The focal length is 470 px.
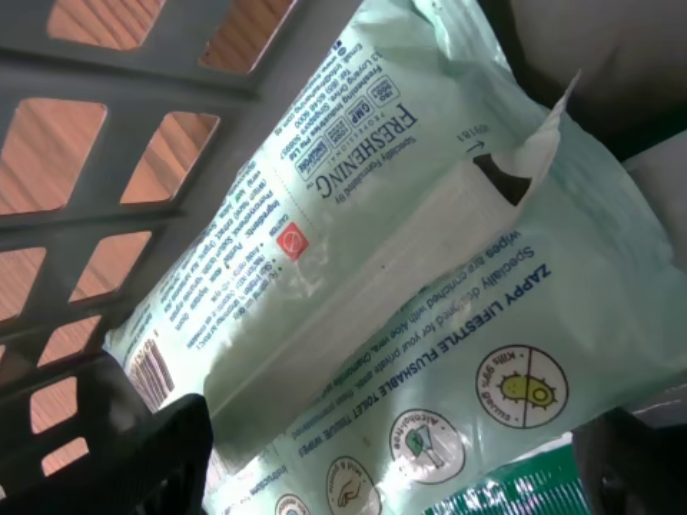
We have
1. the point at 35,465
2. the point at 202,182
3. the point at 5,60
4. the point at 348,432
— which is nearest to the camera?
the point at 5,60

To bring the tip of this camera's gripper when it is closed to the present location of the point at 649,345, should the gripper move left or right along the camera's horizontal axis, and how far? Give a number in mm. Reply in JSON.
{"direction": "right", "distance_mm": 36}

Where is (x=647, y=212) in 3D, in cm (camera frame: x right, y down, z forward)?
(4.8, -0.7, 6.8)

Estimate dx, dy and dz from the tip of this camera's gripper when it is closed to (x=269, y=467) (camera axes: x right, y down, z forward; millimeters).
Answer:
(-24, 11, 5)

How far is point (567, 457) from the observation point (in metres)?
0.087

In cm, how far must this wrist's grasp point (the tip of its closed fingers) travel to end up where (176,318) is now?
5.1

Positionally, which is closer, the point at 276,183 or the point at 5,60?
the point at 5,60

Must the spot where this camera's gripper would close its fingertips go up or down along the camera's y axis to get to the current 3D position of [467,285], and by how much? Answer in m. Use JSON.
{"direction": "up", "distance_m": 0.029}

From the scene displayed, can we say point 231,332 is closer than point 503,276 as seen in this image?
No

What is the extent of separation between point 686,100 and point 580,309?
0.036 metres

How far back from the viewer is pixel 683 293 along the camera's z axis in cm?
6.6

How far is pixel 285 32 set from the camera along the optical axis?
9.5 cm

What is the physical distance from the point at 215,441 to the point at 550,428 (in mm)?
70

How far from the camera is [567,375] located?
0.067 metres

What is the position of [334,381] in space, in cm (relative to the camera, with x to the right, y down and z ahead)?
(-0.2, 2.4, 8.9)

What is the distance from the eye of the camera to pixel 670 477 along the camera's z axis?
0.197ft

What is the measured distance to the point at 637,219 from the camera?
0.067 metres

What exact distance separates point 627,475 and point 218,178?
0.106 metres

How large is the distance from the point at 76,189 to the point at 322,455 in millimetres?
70

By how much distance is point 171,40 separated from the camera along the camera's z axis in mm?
82

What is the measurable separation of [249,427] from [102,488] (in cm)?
3.3

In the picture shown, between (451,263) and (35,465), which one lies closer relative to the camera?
(451,263)

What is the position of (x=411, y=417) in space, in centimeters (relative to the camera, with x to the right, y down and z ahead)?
(1.2, 2.7, 7.8)

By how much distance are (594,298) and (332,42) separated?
0.068 metres

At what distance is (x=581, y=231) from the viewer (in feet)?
0.214

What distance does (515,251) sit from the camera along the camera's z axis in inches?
2.65

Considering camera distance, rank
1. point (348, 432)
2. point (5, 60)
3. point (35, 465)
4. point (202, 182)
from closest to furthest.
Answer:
point (5, 60)
point (348, 432)
point (202, 182)
point (35, 465)
